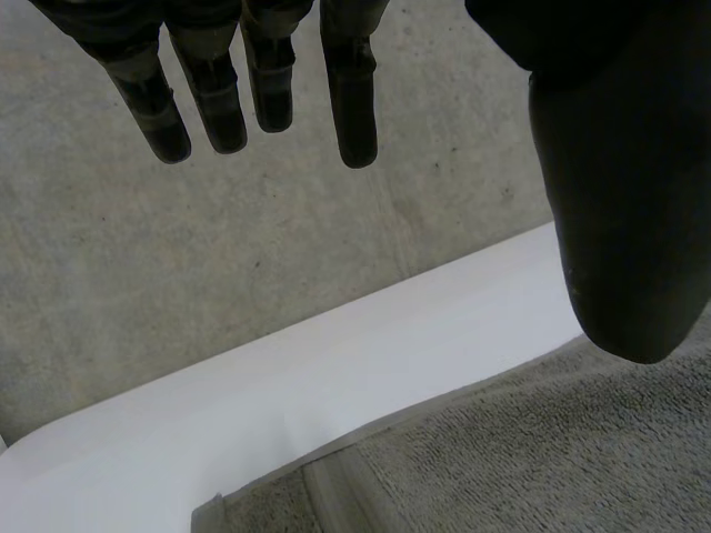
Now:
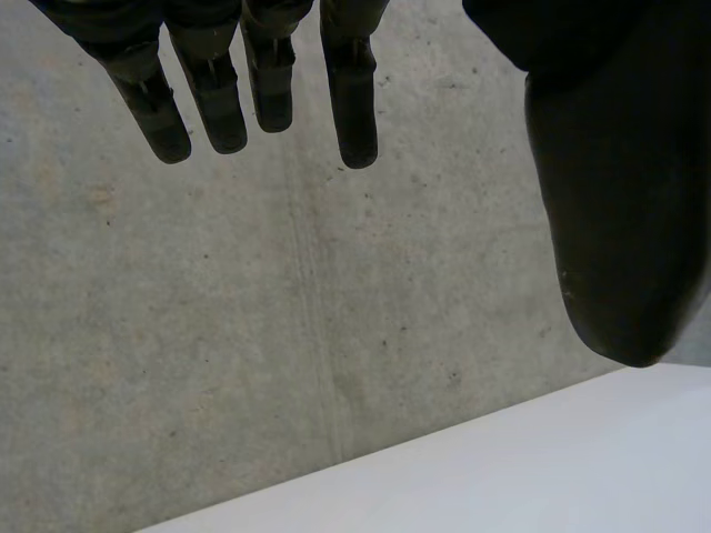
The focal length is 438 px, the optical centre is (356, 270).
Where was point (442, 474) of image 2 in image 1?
[506, 269]
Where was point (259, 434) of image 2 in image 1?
[332, 259]
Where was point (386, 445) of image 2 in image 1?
[447, 261]
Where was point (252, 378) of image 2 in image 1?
[318, 208]
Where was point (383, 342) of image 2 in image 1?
[436, 164]
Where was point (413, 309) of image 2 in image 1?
[462, 129]
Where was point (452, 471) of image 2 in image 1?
[515, 266]
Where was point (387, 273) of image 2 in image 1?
[433, 94]
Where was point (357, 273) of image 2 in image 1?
[403, 97]
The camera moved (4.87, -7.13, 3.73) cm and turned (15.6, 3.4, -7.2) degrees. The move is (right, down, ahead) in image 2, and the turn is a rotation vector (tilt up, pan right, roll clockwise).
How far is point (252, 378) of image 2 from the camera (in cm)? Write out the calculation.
In image 1: (318, 208)
Lens distortion: small
Corrected for the turn = (318, 208) rotated by (-15.6, -3.4, 7.2) degrees = (292, 322)
Shift in y = 322 − 378 = -56 px
Pixels from centre = 322 − 270 = 52 px
Depth = (focal length × move down − pixels from centre × move ahead) / shift = (438 × (-7.13) − 52 × 3.73) / (-56) = (-3122.94 − 193.96) / (-56) = -3316.9 / (-56) = 59.2 cm
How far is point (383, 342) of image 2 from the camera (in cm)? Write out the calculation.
In image 1: (436, 164)
Lens distortion: small
Corrected for the turn = (436, 164) rotated by (-15.6, -3.4, 7.2) degrees = (413, 294)
Shift in y = 294 − 342 = -48 px
Pixels from centre = 294 − 270 = 24 px
Depth = (focal length × move down − pixels from centre × move ahead) / shift = (438 × (-7.13) − 24 × 3.73) / (-48) = (-3122.94 − 89.52) / (-48) = -3212.46 / (-48) = 66.9 cm
